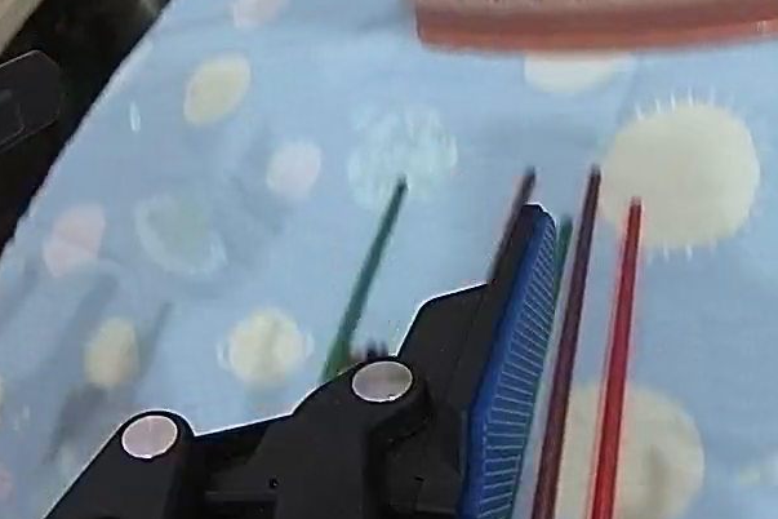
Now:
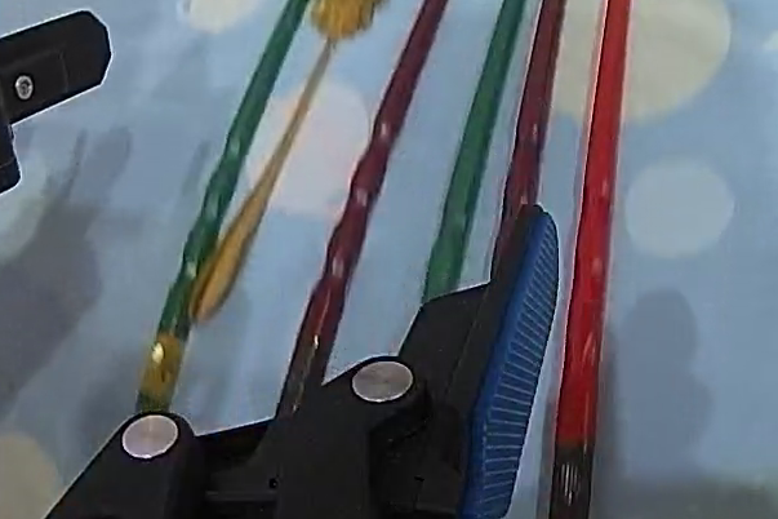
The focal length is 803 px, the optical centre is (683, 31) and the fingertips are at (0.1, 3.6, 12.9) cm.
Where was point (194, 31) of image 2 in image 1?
[234, 383]
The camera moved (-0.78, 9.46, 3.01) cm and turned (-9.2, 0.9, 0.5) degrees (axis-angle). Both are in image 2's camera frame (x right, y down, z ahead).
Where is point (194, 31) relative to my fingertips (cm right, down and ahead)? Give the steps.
Match in image 1: (234, 383)
Lens distortion: too large to triangulate
Estimated depth ≈ 23.8 cm
Right of the camera ≈ -16.8 cm
Down from the camera ≈ 0.0 cm
From the fingertips = (right, down, depth) - fingertips = (-16.8, 0.0, 23.8) - (0.1, 3.6, 12.9) = (-16.9, -3.6, 10.9) cm
Between the fingers? no
